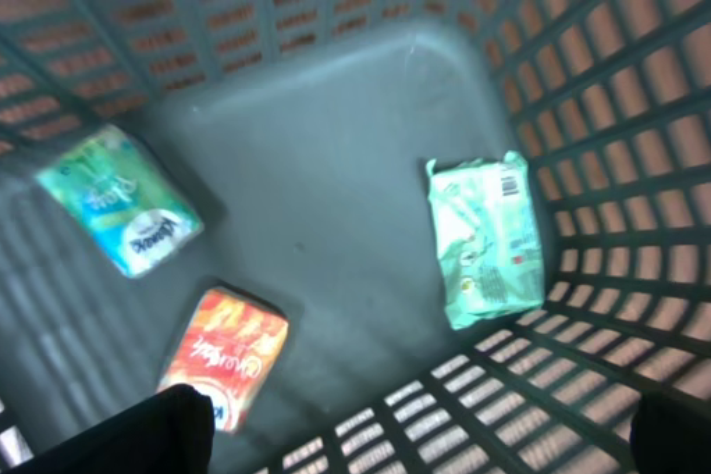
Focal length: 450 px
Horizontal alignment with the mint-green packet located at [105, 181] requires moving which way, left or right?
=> Left.
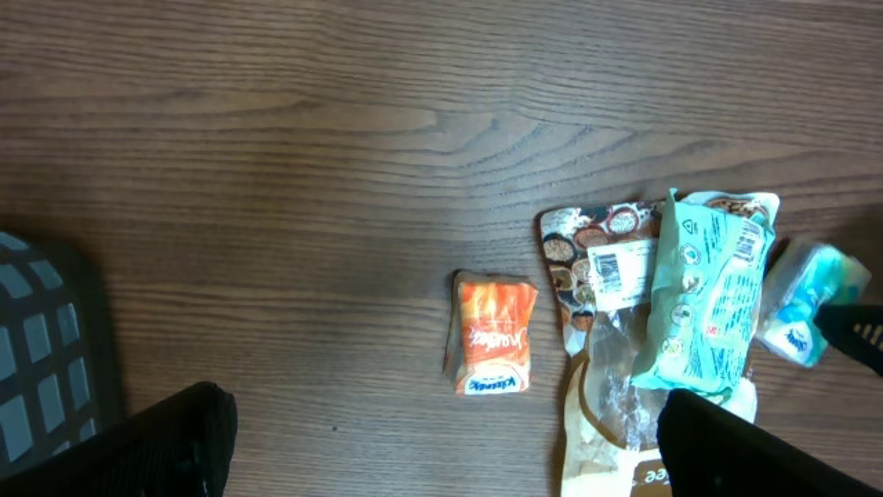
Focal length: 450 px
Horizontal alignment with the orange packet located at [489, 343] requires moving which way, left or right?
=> Right.
